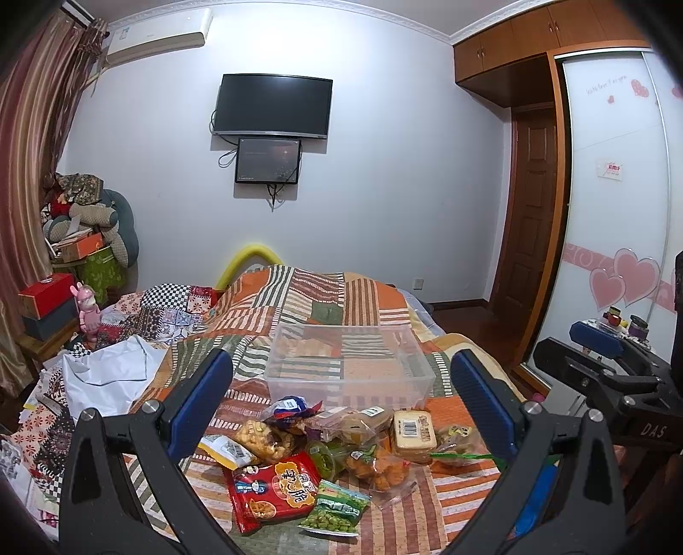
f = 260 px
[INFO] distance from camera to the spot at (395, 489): 0.22 metres
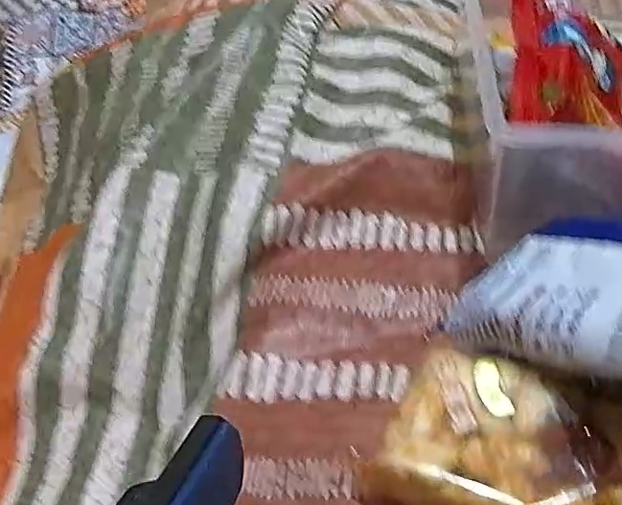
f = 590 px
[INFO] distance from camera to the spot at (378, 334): 0.21 metres
